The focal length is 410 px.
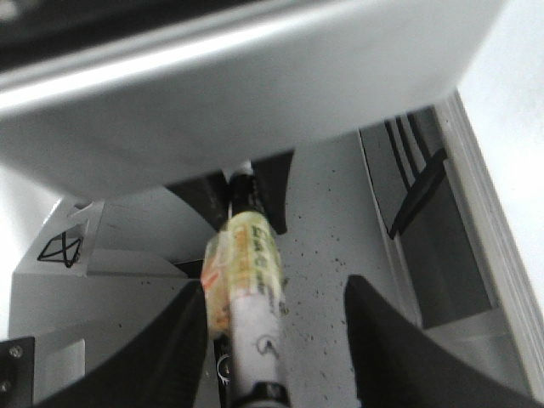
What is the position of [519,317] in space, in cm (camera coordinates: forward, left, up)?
(23.6, -13.7, -6.9)

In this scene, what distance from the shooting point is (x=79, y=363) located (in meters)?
0.513

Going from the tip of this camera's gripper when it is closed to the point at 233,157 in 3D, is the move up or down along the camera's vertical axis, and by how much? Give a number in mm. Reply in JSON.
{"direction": "up", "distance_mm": 37}

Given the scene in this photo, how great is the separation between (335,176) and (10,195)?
0.855 m

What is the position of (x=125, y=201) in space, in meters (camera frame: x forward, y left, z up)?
(1.230, 0.442, -0.018)

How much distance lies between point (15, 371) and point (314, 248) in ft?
2.744

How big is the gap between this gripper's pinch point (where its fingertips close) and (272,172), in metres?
0.050

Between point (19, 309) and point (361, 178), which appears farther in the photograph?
point (361, 178)

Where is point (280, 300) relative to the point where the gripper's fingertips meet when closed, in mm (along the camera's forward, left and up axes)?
(4, -1, 1)

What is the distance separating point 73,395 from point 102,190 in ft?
0.110

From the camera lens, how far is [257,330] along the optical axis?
0.369 feet

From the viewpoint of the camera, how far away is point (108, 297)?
59.7cm

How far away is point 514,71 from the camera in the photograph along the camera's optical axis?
25.8cm

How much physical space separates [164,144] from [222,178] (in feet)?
0.368

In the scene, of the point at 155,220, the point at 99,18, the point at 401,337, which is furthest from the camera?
the point at 155,220

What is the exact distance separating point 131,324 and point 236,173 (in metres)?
0.540

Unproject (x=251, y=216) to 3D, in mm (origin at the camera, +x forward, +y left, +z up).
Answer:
(149, 9, -8)

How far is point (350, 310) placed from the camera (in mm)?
104

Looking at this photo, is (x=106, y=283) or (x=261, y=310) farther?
(x=106, y=283)

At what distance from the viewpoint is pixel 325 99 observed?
0.052 metres

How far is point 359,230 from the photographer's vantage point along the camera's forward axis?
3.638ft

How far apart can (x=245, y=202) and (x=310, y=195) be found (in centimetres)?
102.0

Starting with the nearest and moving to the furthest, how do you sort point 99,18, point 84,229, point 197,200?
point 99,18 < point 197,200 < point 84,229

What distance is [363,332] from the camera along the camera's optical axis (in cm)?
9.5

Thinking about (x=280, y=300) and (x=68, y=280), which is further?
(x=68, y=280)

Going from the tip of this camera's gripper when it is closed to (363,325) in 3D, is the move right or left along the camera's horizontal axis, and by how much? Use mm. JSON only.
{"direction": "right", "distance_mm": 19}

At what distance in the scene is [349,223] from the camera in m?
1.120
